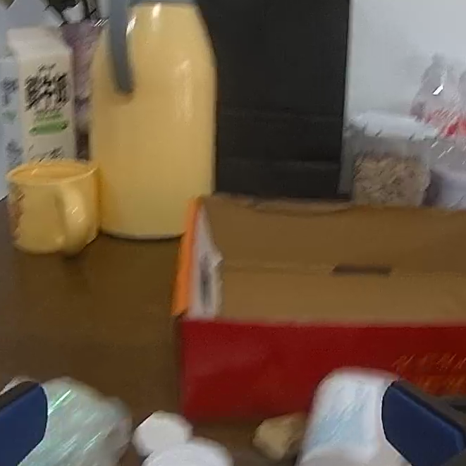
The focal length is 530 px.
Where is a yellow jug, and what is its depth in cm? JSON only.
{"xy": [154, 63], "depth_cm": 50.2}
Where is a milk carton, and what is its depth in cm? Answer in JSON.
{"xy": [37, 72], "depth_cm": 58.0}
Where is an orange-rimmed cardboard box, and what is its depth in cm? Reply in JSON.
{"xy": [287, 292], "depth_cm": 45.8}
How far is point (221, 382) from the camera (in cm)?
27.7
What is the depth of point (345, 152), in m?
0.691
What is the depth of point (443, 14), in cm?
68.9
